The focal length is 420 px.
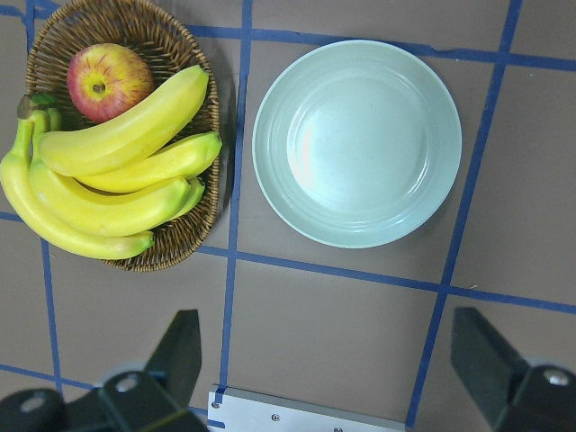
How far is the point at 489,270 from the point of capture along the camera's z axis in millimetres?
440

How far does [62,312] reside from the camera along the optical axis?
0.550 m

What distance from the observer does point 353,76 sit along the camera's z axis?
39.2cm

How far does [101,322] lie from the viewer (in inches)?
21.43

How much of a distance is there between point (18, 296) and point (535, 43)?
659 millimetres

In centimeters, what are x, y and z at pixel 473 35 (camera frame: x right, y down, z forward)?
(16.0, -16.0, 37.6)

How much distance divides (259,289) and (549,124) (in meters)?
0.341

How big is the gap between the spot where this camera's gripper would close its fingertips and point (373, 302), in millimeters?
329

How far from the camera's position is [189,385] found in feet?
0.425

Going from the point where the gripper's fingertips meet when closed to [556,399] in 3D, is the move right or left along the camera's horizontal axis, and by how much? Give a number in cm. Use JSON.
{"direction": "right", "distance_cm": 4.5}

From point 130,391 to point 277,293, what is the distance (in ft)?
1.305

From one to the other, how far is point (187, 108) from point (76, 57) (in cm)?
10.8

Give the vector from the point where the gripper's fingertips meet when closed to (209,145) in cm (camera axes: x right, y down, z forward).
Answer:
(-9.0, -10.2, 22.5)

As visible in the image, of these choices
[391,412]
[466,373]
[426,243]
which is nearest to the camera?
[466,373]

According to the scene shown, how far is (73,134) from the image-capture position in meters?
0.378

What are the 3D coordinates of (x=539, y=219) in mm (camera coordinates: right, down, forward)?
(242, 5, 416)

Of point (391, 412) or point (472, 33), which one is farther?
point (391, 412)

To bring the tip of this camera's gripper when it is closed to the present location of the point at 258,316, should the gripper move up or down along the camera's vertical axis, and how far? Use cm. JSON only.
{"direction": "down", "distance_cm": 8.3}

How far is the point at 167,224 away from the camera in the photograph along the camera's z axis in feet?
1.541

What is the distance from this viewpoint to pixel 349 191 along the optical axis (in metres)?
0.429

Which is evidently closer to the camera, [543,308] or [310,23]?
[310,23]

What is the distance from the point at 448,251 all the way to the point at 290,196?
17.6cm

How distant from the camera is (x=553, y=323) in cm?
44.7

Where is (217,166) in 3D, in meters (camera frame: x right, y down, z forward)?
(-0.076, -0.047, 0.413)

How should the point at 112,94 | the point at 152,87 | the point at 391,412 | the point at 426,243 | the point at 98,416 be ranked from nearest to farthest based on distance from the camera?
1. the point at 98,416
2. the point at 112,94
3. the point at 152,87
4. the point at 426,243
5. the point at 391,412

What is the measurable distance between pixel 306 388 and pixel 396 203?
0.264m

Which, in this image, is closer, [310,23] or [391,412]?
[310,23]
